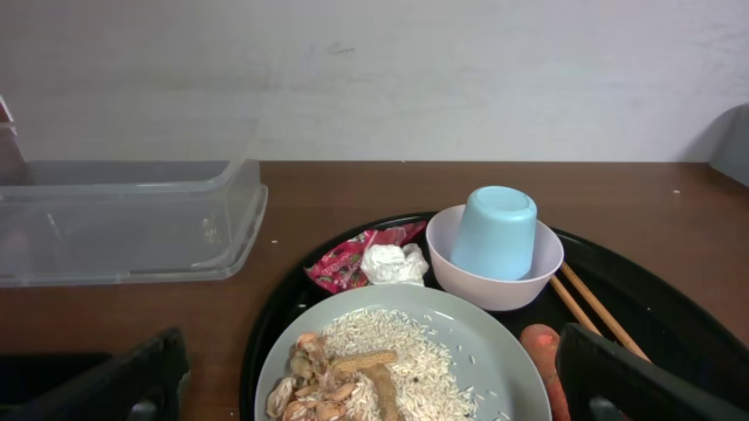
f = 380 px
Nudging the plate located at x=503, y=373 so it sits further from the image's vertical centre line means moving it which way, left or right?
right

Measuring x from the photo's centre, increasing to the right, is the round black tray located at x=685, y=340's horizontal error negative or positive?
positive

